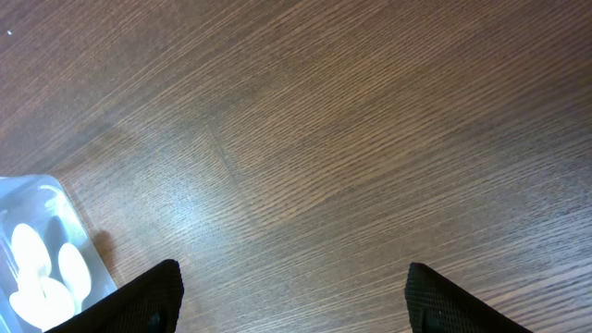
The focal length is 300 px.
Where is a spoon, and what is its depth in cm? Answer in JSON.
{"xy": [75, 272], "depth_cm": 27.6}
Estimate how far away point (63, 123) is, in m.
0.282
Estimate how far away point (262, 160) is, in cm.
24.3
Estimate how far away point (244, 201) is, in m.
0.251
